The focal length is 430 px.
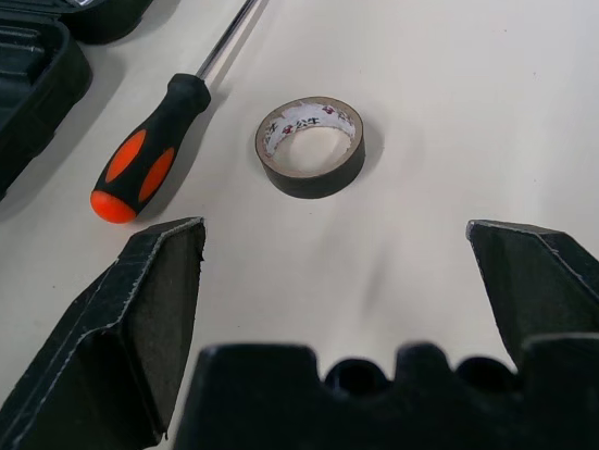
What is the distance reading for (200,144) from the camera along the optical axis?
0.762 ft

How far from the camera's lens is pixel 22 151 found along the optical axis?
0.788 feet

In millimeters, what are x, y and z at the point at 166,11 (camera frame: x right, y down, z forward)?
(-91, -147, 294)

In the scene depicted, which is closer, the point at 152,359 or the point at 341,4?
the point at 152,359

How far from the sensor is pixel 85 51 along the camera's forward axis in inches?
11.33

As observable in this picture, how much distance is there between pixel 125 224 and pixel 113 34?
150 millimetres

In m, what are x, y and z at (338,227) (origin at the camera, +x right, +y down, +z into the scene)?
(0.017, 0.001, 0.192)

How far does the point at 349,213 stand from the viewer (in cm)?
19.4

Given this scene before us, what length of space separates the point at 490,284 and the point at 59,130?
25.6 centimetres

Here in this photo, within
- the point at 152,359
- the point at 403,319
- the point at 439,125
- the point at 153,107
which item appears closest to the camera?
the point at 152,359

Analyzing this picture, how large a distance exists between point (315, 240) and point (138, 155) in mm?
96

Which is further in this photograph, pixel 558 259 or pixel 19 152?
pixel 19 152

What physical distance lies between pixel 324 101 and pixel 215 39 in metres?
0.103

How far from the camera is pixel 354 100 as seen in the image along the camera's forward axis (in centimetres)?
22.6

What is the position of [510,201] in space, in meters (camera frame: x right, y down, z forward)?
(0.090, -0.010, 0.181)

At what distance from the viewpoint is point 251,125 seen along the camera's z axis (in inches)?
9.12

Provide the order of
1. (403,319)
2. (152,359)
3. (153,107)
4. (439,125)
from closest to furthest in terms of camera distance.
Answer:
(152,359) < (403,319) < (439,125) < (153,107)

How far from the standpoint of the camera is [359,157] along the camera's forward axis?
0.653ft

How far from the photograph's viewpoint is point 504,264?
87mm

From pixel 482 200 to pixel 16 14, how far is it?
30.7 centimetres

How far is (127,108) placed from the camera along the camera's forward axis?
0.255m

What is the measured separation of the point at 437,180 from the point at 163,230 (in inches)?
5.65

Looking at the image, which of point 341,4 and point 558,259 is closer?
point 558,259
